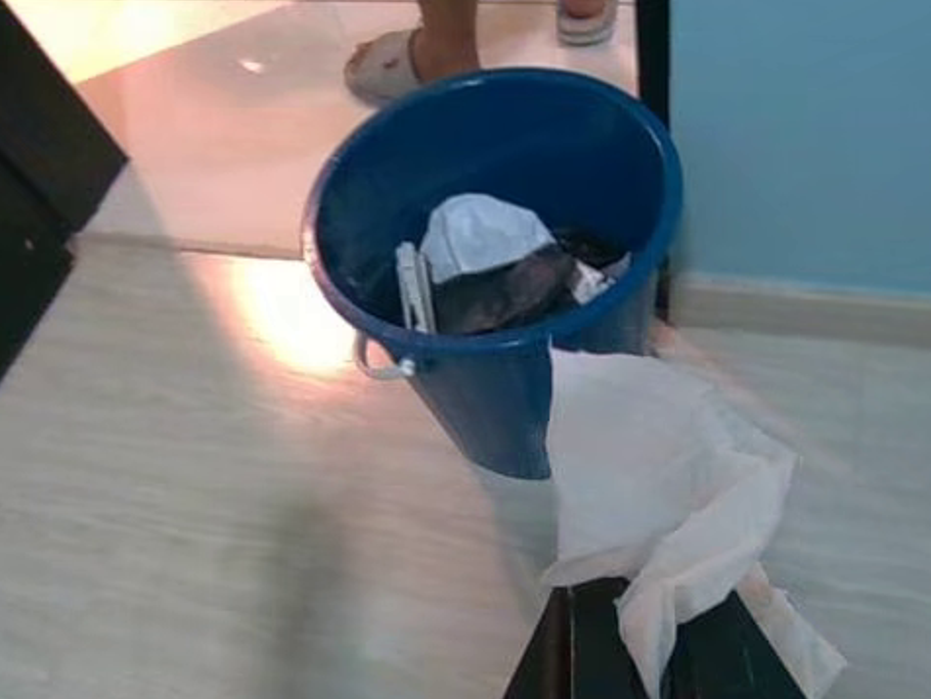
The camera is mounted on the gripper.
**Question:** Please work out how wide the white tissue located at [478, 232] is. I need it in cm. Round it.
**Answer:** Probably around 7 cm.

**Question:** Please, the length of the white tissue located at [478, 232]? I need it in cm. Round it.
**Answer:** around 11 cm

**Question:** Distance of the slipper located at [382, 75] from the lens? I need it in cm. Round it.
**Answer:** The slipper located at [382, 75] sits about 103 cm away.

